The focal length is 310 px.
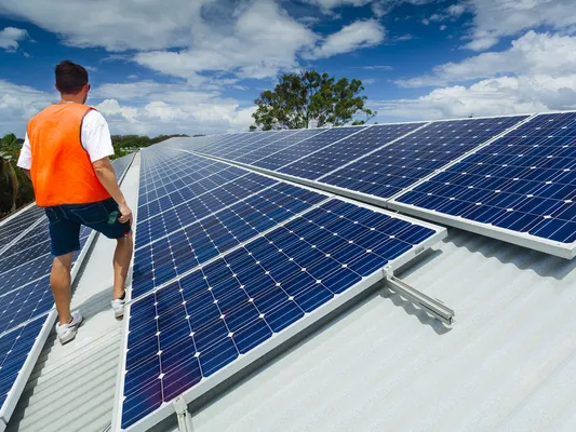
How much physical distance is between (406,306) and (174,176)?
14789 mm

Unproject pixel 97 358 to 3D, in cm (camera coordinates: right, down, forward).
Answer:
(-272, 204, 455)

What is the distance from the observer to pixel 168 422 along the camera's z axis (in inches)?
120

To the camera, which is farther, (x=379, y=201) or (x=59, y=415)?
(x=379, y=201)

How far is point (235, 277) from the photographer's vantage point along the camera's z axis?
4.45 m

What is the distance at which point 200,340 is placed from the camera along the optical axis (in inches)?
138

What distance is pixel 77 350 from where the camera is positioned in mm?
4794

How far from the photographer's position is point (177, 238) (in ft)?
22.3

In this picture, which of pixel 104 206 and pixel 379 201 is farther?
pixel 379 201

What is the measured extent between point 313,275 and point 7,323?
5.44 metres

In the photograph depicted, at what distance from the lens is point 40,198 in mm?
4107

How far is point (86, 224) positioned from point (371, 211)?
418 centimetres

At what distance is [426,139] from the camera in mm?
8620

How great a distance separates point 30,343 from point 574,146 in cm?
898

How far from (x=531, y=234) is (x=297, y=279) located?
2822 millimetres

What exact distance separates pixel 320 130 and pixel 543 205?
15.5 m

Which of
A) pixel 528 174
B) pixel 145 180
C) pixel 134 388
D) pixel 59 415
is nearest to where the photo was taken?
pixel 134 388

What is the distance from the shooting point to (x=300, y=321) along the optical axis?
3.25 meters

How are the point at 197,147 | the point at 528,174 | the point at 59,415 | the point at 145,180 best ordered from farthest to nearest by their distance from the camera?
1. the point at 197,147
2. the point at 145,180
3. the point at 528,174
4. the point at 59,415

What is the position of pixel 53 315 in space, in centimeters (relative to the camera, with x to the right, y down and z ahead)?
(-372, 159, 506)

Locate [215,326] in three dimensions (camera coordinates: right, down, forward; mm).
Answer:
(-834, 1283, 3630)

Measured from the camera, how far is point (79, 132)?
12.8 feet

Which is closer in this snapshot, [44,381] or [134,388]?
[134,388]
